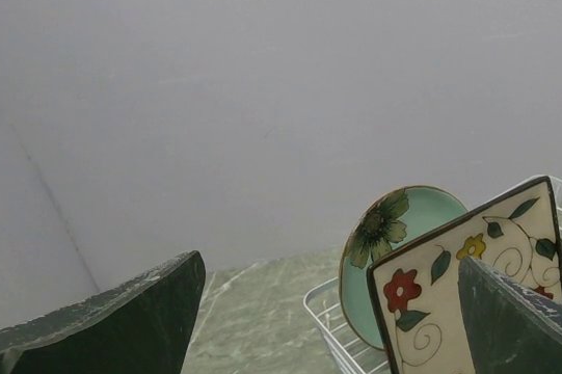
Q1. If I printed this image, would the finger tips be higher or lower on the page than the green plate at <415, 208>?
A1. Lower

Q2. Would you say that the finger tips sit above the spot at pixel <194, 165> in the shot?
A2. No

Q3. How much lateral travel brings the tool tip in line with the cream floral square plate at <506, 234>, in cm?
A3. 15.3 to the right

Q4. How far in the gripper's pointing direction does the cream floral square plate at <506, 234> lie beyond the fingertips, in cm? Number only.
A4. 17.0

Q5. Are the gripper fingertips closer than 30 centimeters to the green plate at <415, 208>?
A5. No

